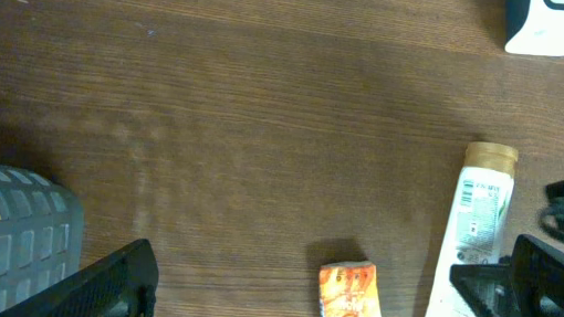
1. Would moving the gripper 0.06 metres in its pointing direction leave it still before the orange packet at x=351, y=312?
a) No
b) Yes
b
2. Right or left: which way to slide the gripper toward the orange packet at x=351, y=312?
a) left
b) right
b
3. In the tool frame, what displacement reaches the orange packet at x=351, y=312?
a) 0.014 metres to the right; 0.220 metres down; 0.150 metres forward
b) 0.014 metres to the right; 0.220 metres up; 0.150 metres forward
a
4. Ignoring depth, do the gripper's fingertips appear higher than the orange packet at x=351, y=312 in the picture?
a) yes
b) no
a
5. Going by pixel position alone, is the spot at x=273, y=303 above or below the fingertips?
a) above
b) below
b
